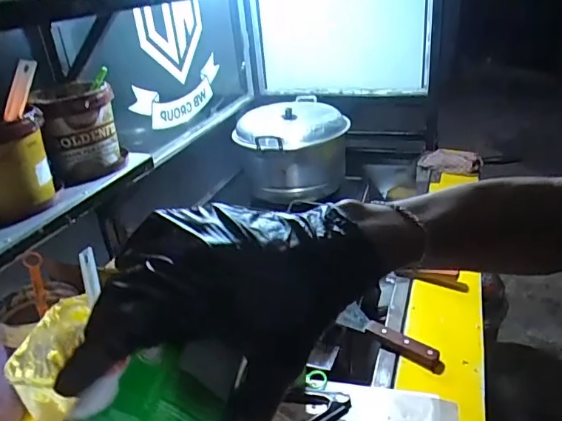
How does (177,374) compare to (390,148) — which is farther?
(390,148)

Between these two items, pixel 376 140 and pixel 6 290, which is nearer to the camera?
pixel 6 290

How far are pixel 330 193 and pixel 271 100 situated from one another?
0.539 m

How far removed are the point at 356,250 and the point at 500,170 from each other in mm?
1319

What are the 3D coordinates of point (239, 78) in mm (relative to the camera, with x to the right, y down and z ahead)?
(-152, -490, 1753)

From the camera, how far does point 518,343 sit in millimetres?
2168

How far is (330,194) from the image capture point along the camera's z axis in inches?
52.44

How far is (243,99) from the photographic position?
1735 mm

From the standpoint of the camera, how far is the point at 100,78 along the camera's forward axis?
75.8 centimetres

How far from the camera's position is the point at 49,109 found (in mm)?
698

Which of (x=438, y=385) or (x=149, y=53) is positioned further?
(x=149, y=53)

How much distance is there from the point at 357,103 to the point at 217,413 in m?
1.371

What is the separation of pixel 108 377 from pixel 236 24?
174.1 centimetres

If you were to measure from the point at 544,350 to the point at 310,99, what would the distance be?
1531 mm

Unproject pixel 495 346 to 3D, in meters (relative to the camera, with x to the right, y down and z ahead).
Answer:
(0.962, 0.613, 2.131)

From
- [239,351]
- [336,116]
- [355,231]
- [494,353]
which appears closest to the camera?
[239,351]

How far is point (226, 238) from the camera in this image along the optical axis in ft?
0.820

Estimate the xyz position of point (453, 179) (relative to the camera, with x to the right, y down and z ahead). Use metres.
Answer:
(0.478, -0.085, 1.311)

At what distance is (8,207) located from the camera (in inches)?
25.60

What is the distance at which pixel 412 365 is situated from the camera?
721 millimetres

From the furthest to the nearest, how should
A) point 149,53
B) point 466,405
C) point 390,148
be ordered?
point 390,148
point 149,53
point 466,405

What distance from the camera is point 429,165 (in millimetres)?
1354

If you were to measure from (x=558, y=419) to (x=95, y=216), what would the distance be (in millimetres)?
1866
